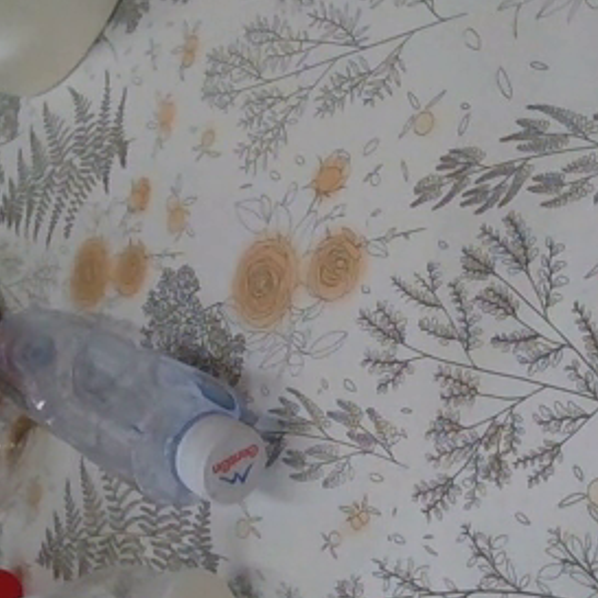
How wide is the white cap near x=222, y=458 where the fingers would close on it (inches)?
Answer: approx. 1.3 inches
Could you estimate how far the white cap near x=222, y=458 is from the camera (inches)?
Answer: approx. 12.6 inches
